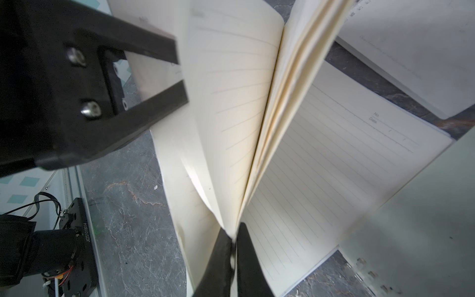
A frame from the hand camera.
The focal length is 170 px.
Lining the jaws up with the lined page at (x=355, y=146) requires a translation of 12 centimeters to the right and 1 centimeter up.
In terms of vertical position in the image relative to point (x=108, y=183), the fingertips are further down.
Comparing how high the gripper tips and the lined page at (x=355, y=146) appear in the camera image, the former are lower.
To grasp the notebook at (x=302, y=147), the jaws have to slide right.
